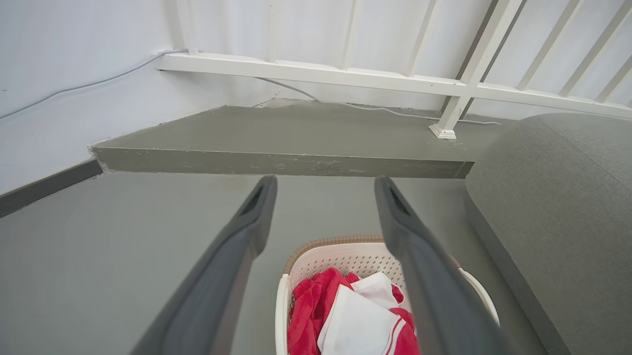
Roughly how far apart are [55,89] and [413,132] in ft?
3.053

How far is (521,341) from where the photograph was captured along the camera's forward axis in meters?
0.434

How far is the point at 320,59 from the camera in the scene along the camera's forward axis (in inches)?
33.95

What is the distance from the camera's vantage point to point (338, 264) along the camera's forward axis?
1.421ft

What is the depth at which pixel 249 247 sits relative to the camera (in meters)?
0.073

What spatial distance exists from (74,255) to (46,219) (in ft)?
0.450

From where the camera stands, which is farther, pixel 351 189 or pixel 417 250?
pixel 351 189

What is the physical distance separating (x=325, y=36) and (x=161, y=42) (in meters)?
0.502

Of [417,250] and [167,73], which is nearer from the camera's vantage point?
[417,250]

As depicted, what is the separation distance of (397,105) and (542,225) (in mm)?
683

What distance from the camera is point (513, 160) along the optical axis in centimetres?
46.6

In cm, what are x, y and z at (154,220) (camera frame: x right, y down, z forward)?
(-35.5, 9.4, 53.2)

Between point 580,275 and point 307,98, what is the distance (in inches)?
33.20

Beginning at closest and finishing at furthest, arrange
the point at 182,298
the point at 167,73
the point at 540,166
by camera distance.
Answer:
1. the point at 182,298
2. the point at 540,166
3. the point at 167,73

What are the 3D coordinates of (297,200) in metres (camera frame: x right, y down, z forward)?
(-0.047, 0.059, 0.628)

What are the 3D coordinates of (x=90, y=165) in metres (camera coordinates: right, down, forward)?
(-0.555, -0.028, 0.579)

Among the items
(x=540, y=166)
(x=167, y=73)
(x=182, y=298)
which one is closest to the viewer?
(x=182, y=298)

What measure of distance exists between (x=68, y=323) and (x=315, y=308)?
1.316ft

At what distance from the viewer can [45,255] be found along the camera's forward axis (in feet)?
1.449

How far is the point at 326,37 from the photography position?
2.666 feet

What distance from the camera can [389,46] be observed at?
2.802ft

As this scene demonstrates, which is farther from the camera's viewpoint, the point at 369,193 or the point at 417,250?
the point at 369,193

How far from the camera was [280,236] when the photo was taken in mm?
548
